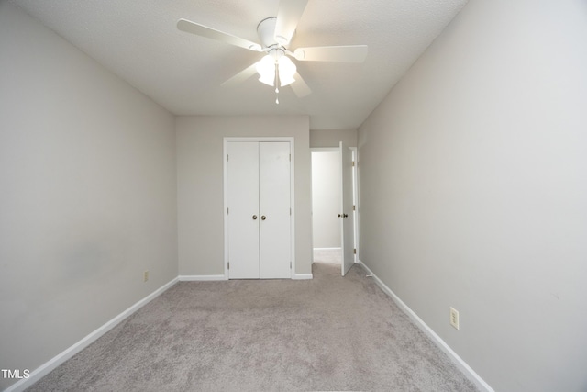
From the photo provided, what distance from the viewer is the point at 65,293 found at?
153cm

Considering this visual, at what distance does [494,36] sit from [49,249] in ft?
9.95

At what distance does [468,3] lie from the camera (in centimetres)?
129

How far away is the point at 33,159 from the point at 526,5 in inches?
113

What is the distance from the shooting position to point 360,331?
1.81 m

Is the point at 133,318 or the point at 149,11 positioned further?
the point at 133,318

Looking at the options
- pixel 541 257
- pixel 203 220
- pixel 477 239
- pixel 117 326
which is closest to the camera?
pixel 541 257

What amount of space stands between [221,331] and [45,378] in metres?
1.08

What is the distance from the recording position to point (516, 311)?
41.3 inches

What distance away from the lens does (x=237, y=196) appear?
304 cm

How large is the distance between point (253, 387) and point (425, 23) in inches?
103

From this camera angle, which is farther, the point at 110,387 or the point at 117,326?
the point at 117,326

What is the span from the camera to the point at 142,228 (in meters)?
2.33

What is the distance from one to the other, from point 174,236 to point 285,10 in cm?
288

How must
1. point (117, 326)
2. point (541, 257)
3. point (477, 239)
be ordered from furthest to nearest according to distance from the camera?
1. point (117, 326)
2. point (477, 239)
3. point (541, 257)

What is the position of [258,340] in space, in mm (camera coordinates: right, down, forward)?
(-287, 1171, 1716)

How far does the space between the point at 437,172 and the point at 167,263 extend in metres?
3.16

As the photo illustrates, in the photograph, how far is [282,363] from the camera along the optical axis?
4.83 feet

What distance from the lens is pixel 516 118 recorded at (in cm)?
103

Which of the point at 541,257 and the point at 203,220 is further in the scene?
the point at 203,220

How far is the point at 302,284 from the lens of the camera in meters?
2.85

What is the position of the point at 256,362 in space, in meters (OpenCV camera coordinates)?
(-0.26, 1.17, 1.48)

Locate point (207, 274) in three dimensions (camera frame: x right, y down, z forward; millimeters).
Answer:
(-1221, 1110, 3004)
